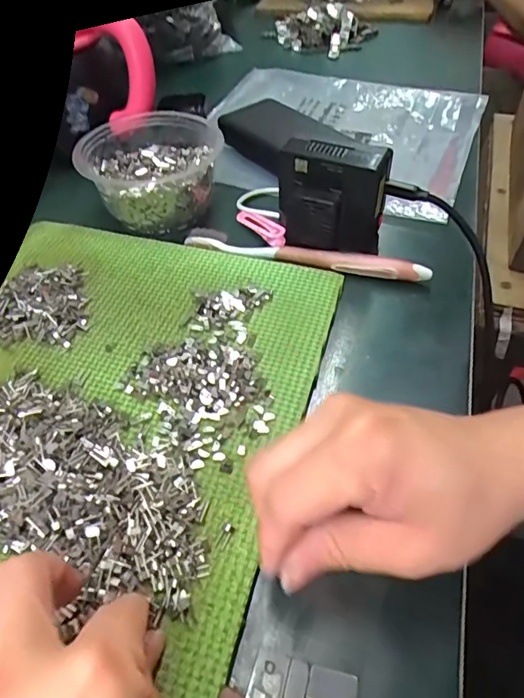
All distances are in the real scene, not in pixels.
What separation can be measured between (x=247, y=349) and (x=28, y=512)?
0.150 metres

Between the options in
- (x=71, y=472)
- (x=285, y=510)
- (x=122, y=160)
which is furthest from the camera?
(x=122, y=160)

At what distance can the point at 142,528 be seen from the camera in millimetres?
233

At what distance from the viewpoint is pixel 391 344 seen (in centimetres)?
32.8

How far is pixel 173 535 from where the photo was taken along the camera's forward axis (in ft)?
0.763

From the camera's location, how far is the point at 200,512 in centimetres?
24.5

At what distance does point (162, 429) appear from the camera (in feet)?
0.906

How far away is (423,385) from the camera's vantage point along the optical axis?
0.995 feet

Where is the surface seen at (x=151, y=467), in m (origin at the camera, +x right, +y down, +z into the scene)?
(-0.058, 0.062, 0.258)

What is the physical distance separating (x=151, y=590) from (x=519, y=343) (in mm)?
309

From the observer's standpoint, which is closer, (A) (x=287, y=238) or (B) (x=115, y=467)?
(B) (x=115, y=467)

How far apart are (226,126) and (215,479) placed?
1.249ft

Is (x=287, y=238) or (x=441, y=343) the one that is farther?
(x=287, y=238)

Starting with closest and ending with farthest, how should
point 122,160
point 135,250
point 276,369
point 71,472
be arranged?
point 71,472
point 276,369
point 135,250
point 122,160

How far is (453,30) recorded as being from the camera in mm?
810

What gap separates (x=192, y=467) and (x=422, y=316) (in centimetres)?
18.8

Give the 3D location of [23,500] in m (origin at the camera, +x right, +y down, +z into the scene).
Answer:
(-0.111, 0.071, 0.230)

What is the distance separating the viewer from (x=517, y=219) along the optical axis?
37.5 centimetres

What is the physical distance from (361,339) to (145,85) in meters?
0.304

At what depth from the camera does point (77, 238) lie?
1.319 feet

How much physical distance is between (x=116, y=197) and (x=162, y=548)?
26.8 cm

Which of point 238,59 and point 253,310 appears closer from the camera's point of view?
point 253,310

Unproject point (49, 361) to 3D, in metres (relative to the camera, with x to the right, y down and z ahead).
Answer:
(-0.135, 0.008, 0.315)
